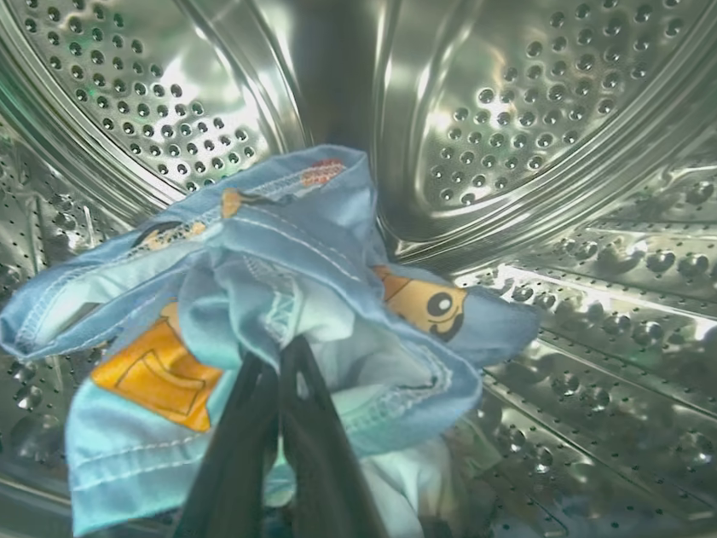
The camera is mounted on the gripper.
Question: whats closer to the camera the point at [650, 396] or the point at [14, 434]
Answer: the point at [14, 434]

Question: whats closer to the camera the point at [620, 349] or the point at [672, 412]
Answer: the point at [672, 412]

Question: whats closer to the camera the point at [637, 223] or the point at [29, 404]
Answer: the point at [29, 404]

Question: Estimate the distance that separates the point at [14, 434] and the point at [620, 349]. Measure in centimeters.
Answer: approx. 30.2 centimeters

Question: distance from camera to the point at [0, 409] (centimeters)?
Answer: approx. 17.6 centimeters

